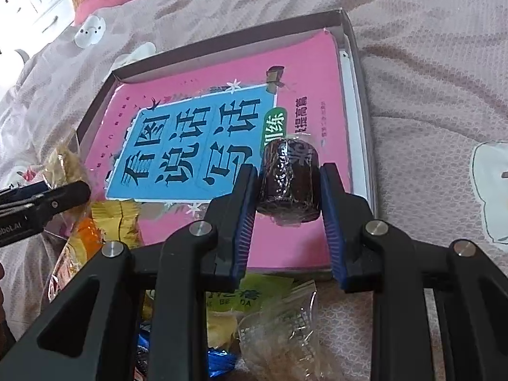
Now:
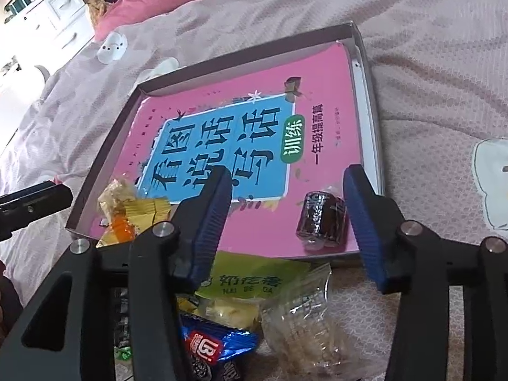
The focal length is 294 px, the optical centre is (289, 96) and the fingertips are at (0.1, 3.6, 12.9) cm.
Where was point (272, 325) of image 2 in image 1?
[251, 345]
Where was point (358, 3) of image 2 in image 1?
out of view
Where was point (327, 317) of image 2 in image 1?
[312, 340]
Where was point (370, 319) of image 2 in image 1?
[358, 337]
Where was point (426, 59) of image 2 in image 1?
[421, 52]
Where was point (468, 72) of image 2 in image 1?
[466, 69]
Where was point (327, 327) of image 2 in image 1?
[312, 352]
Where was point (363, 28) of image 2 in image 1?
[353, 16]
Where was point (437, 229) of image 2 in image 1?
[429, 238]
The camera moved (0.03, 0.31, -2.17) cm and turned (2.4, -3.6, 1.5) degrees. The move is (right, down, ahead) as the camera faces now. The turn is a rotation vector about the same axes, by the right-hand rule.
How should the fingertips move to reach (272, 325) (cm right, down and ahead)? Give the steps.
Match in image 1: (251, 345)
Lens distortion: too large to triangulate
Estimated depth ≈ 11.6 cm
Right of the camera ≈ -0.9 cm
Down from the camera ≈ 11.7 cm
From the fingertips = (right, down, depth) − fingertips = (-0.9, 11.7, 11.6) − (0.1, 3.6, 12.9) = (-1.0, 8.1, -1.3) cm
Would closing now pinch that exact spot? no
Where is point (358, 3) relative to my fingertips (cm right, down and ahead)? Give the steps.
Match in image 1: out of view, so can't triangulate
Estimated depth ≈ 32.7 cm
Right of the camera ≈ 8.1 cm
Down from the camera ≈ -10.9 cm
From the fingertips = (right, down, depth) − fingertips = (8.1, -10.9, 32.7) − (0.1, 3.6, 12.9) = (8.0, -14.5, 19.8) cm
Would closing now pinch that exact spot? no
